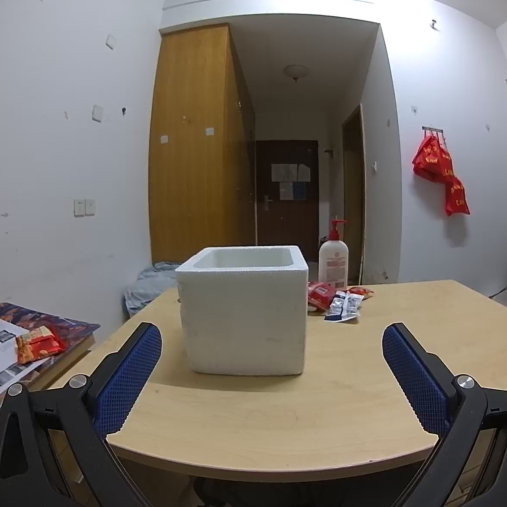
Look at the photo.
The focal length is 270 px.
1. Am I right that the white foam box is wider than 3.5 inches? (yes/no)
yes
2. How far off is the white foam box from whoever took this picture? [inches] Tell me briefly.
About 13.1 inches.
